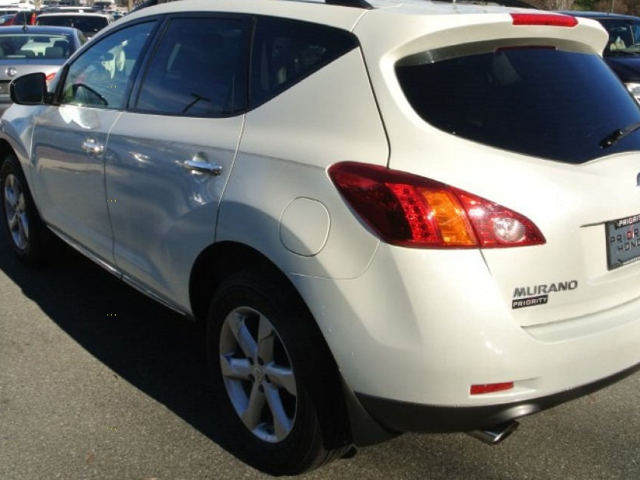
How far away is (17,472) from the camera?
300cm

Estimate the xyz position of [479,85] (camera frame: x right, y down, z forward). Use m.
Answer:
(0.56, -0.54, 2.58)

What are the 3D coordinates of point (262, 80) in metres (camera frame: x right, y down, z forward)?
(-0.23, -0.64, 3.00)

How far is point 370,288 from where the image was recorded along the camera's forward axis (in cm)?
237

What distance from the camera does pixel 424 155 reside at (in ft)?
7.81

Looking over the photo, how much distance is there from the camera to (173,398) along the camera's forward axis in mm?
3561

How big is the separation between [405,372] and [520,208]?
0.63 m

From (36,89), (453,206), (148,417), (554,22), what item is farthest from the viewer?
(36,89)

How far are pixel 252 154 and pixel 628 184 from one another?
1.37 meters

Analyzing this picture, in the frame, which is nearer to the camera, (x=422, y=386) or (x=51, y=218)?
(x=422, y=386)

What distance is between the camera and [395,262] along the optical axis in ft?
7.62

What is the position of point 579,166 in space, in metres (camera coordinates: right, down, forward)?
(0.89, -0.25, 2.53)

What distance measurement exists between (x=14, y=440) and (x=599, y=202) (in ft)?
8.36

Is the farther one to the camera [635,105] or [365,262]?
[635,105]

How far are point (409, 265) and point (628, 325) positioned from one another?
86 cm

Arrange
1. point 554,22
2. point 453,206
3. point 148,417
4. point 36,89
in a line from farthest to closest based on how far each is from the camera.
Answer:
point 36,89
point 148,417
point 554,22
point 453,206

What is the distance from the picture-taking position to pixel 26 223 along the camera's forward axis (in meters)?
5.20

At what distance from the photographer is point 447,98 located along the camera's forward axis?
8.29 ft

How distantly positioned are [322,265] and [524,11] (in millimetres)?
1387

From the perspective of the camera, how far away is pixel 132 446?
316cm

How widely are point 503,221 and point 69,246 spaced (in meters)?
3.49

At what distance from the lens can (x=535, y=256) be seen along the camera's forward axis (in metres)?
2.36

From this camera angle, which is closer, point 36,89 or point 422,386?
point 422,386
